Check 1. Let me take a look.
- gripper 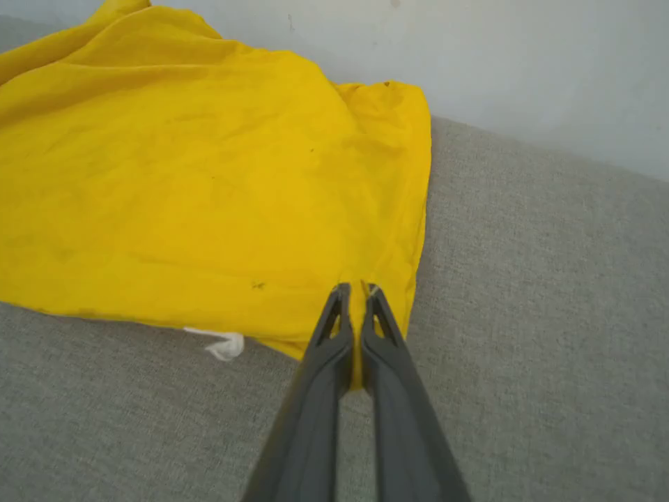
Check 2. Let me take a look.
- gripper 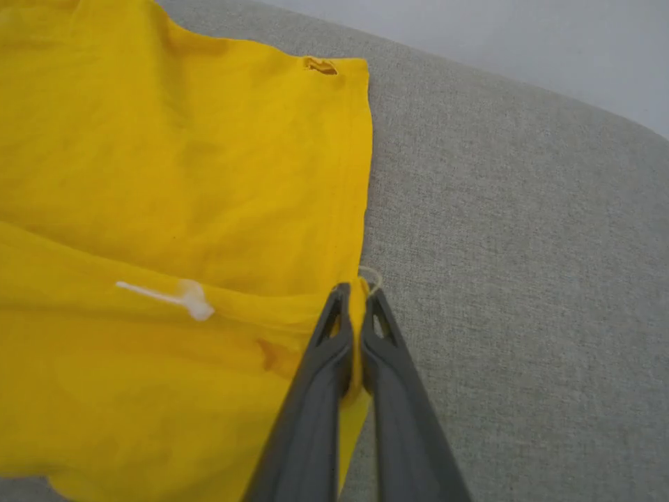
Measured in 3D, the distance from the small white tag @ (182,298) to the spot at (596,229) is 23.0 centimeters.
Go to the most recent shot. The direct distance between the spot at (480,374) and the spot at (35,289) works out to 17.3 centimeters.
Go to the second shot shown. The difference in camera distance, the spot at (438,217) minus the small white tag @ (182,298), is 5.5 centimeters.
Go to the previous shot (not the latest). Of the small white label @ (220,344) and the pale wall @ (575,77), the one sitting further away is the pale wall.
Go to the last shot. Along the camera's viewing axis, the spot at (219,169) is 16.6 centimeters out.
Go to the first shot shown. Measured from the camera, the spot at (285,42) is 43.1 centimeters away.
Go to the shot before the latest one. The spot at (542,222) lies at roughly 23.3 centimeters from the camera.
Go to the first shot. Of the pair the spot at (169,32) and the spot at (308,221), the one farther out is the spot at (169,32).
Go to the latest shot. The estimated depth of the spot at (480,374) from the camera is 14.7 centimeters.
